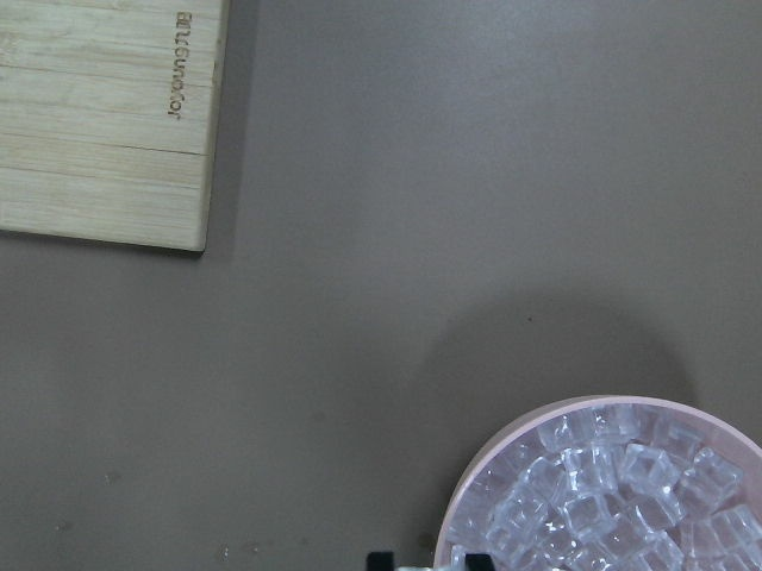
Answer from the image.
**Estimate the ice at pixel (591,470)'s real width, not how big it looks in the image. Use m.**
0.026

